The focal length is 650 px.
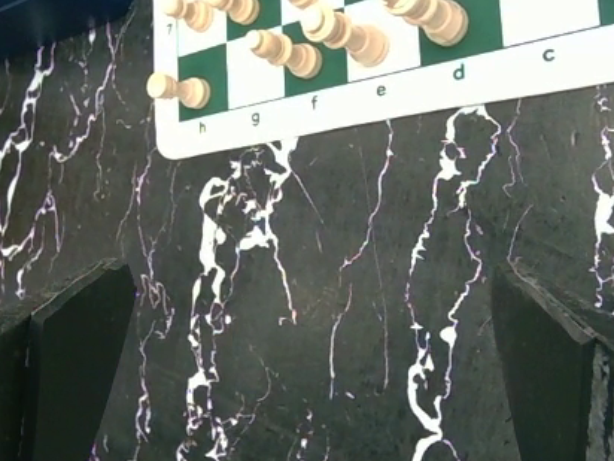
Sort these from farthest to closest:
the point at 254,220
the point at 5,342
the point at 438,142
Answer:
1. the point at 254,220
2. the point at 438,142
3. the point at 5,342

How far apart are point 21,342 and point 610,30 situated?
0.220m

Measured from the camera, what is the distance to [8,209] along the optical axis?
464 millimetres

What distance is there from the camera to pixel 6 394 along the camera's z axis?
0.321 ft

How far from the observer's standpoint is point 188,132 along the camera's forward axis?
35.6 cm

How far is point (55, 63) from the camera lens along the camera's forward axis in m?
0.433

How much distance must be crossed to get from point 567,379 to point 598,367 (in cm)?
1.3

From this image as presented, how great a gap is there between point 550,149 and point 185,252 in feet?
0.664

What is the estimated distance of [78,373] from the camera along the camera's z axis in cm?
12.4

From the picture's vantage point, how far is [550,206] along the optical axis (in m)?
0.243

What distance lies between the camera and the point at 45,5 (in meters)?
0.377

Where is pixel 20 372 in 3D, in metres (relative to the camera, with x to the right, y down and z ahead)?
(-0.044, 0.021, 0.102)

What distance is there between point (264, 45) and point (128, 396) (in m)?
0.224

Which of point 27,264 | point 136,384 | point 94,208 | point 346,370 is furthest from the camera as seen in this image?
point 27,264

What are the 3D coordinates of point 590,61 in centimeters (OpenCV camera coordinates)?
(10.6, -6.3, 23.3)

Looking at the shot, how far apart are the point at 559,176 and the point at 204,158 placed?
188 mm

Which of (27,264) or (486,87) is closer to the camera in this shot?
(486,87)

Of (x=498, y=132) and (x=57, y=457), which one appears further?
(x=498, y=132)

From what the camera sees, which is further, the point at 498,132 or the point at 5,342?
the point at 498,132

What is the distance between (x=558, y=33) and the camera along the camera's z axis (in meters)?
0.239

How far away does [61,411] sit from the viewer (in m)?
0.116

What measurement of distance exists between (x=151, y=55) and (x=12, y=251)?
182mm

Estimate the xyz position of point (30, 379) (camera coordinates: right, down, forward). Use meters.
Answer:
(-0.043, 0.023, 0.105)
